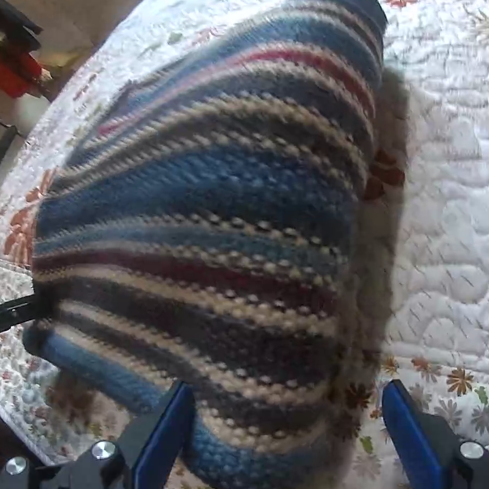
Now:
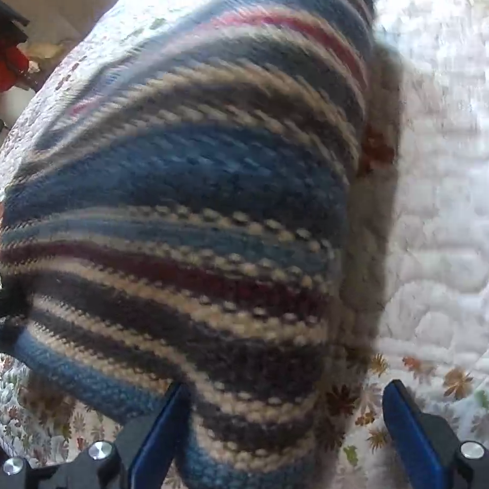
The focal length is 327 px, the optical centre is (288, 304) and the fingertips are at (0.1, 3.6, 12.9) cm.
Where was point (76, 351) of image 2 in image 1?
[105, 350]
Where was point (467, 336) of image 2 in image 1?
[468, 340]
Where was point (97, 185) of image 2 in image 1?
[131, 199]
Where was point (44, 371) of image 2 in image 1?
[78, 370]
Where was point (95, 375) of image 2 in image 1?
[120, 371]
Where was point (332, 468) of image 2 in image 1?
[349, 456]
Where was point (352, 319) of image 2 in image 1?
[369, 325]
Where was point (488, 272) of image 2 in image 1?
[486, 284]
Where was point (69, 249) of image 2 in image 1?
[100, 256]
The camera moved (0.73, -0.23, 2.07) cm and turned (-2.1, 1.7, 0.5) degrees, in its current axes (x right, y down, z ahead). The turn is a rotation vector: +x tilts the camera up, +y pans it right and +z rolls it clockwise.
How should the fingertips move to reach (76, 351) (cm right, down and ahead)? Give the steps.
Same point in image 1: (105, 350)
Lens distortion: too large to triangulate
Estimated depth ≈ 13.3 cm
Right of the camera ≈ -10.3 cm
Down from the camera ≈ 2.3 cm
From the fingertips = (right, down, depth) - fingertips = (-10.3, 2.3, 13.3) - (0.1, 3.6, 12.9) = (-10.4, -1.3, 0.4) cm
If I closed now, would that point be between the fingertips? no
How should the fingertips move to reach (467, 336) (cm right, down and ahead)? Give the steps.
Same point in image 1: (468, 340)
Lens distortion: too large to triangulate
Estimated depth ≈ 12.1 cm
Right of the camera ≈ 7.4 cm
Down from the camera ≈ 1.3 cm
From the fingertips = (right, down, depth) - fingertips = (7.4, 1.3, 12.1) - (0.1, 3.6, 12.9) = (7.3, -2.3, -0.8) cm
If I closed now, would that point be between the fingertips? no
